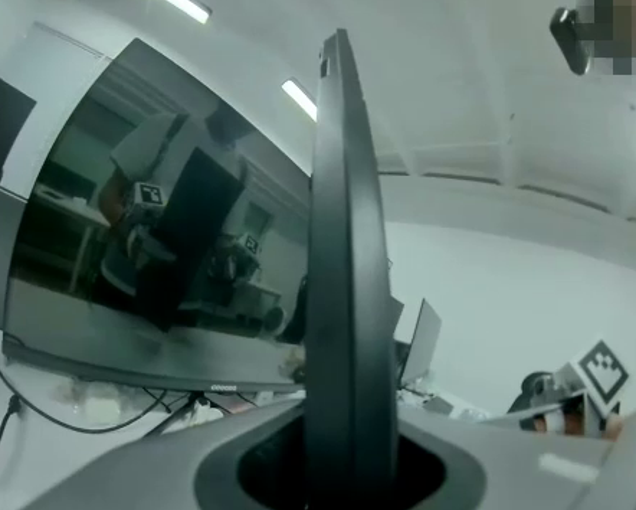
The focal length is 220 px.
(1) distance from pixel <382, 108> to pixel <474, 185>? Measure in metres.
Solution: 1.69 metres
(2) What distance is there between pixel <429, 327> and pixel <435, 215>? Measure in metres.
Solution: 2.45 metres
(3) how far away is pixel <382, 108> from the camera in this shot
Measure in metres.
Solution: 2.65 metres
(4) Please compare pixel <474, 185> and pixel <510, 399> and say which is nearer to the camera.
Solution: pixel <510, 399>
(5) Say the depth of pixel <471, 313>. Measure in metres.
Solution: 2.00 metres
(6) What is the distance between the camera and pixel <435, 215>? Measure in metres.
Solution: 2.90 metres
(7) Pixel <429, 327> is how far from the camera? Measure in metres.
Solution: 0.95 metres
